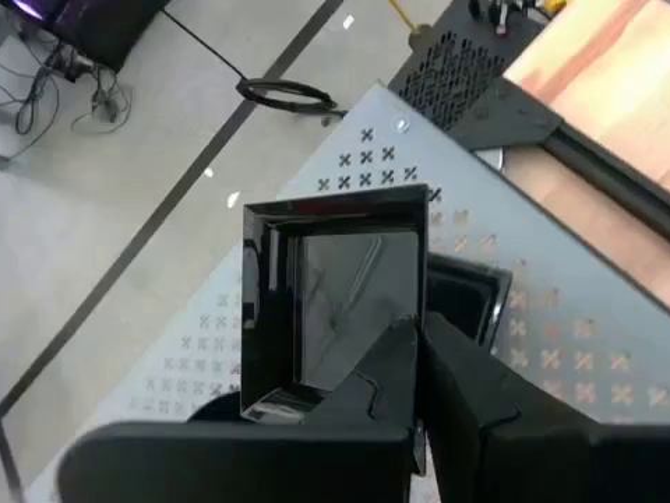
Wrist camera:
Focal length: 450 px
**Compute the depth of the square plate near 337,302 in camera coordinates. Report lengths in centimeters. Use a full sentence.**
Seen from the camera, the square plate near 337,302 lies at a depth of 13.0 cm.

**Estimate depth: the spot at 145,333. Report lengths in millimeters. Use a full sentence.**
The camera is separated from the spot at 145,333 by 1692 mm.

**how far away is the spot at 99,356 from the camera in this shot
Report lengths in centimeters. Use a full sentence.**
The spot at 99,356 appears at a camera distance of 179.2 cm.

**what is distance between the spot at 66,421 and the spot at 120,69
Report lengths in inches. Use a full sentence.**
The 3D distance between the spot at 66,421 and the spot at 120,69 comes to 58.9 in.

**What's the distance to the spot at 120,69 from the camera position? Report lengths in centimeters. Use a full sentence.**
Seen from the camera, the spot at 120,69 lies at a depth of 207.6 cm.

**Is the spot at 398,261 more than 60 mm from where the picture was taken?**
Yes

